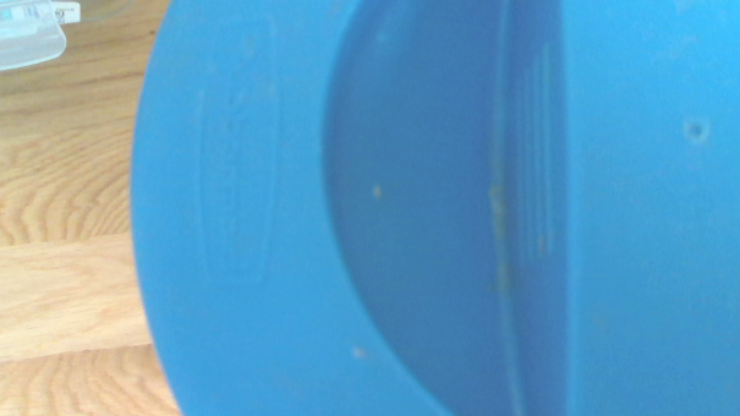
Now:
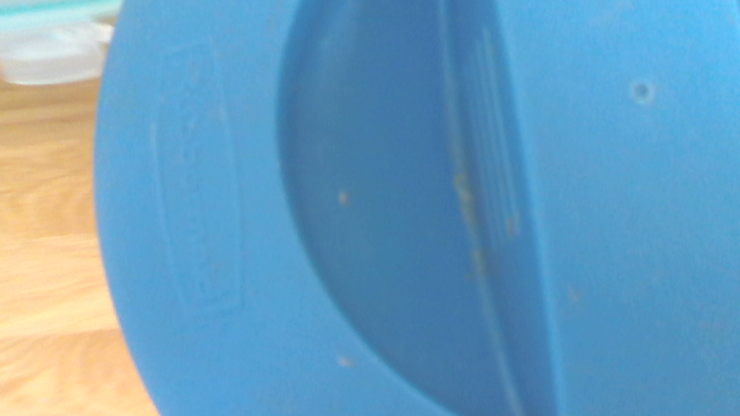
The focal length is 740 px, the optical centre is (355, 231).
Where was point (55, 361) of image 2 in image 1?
[16, 390]
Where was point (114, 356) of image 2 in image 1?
[84, 384]
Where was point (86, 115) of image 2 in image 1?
[50, 105]
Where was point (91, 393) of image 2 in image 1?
out of view
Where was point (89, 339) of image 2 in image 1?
[55, 365]
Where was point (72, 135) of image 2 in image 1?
[34, 129]
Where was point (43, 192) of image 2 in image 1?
[1, 195]
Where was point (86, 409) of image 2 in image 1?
out of view
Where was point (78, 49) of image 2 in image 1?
[36, 28]
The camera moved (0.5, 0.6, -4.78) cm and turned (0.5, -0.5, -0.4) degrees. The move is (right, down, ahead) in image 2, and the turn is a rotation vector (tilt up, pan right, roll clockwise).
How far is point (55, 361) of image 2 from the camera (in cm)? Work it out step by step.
Match in image 1: (16, 390)
Lens distortion: small
Corrected for the turn = (16, 390) rotated by (-0.5, 0.5, 0.4) degrees = (22, 394)
Parallax in x = 22 − 55 = -33 px
Pixels from centre = 22 − 355 = -333 px
Depth = (focal length × move right − pixels from centre × move ahead) / parallax = (740 × 0.5 − (-333) × (-4.78)) / (-33) = (370 − 1591.74) / (-33) = -1221.74 / (-33) = 37.0 cm
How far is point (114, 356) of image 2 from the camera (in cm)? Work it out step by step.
Match in image 1: (84, 384)
Lens distortion: small
Corrected for the turn = (84, 384) rotated by (-0.5, 0.5, 0.4) degrees = (90, 388)
Parallax in y = 388 − 356 = 32 px
Pixels from centre = 388 − 231 = 157 px
Depth = (focal length × move down − pixels from centre × move ahead) / parallax = (740 × 0.6 − 157 × (-4.78)) / 32 = (444 − (-750.46)) / 32 = 1194.46 / 32 = 37.3 cm
